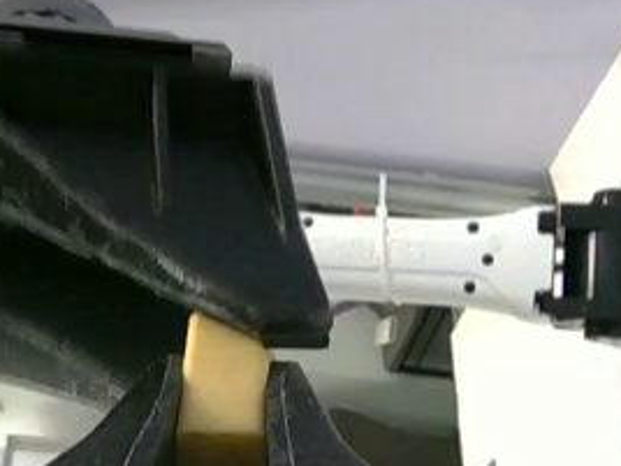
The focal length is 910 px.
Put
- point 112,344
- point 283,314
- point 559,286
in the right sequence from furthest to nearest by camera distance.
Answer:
1. point 559,286
2. point 112,344
3. point 283,314

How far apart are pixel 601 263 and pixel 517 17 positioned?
32.0 centimetres

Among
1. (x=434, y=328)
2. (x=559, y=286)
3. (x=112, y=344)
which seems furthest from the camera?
(x=434, y=328)

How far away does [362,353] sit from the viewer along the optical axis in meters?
3.122

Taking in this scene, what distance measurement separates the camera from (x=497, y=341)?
3.388 ft

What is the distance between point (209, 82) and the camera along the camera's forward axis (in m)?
0.193

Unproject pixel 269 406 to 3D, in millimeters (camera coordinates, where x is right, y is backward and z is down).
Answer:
(-5, -118, 23)

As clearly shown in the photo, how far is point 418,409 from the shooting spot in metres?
3.053

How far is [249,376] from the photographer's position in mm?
128

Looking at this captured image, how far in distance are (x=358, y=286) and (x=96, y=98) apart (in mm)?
372

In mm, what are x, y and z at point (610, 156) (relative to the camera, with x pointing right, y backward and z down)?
(258, -801, -66)

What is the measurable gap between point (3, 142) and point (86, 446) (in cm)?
8.3

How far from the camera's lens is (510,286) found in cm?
53.2

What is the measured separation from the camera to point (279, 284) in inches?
5.66

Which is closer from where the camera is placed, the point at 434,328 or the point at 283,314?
the point at 283,314

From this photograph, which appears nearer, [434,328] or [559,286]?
[559,286]

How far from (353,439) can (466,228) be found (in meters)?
1.471

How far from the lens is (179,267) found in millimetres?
146

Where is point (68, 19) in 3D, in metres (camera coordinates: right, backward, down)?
(-0.054, -0.202, -0.048)

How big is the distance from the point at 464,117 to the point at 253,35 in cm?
21.8

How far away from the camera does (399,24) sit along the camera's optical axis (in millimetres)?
776
